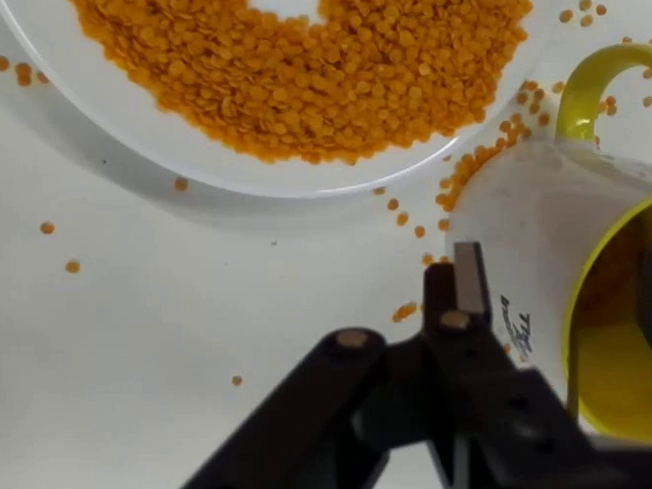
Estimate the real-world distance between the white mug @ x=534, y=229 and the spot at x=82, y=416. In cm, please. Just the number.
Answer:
17.0
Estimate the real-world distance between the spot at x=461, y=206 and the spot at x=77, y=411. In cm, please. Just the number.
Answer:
15.4
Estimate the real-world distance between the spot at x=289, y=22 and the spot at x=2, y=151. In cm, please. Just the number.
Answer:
9.8
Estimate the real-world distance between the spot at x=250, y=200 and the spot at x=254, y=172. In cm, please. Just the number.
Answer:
2.0
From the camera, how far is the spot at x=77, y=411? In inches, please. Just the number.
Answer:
10.0
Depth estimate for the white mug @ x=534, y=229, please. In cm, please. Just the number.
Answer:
19.8
